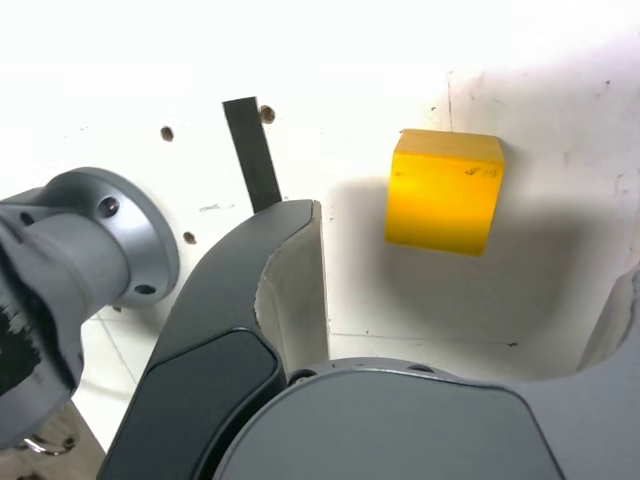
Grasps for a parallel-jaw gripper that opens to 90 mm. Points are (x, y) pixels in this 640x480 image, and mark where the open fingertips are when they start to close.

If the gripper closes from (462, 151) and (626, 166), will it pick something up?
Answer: No

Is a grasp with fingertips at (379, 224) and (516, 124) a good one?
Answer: Yes

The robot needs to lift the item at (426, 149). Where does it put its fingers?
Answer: [[372, 172], [514, 187]]

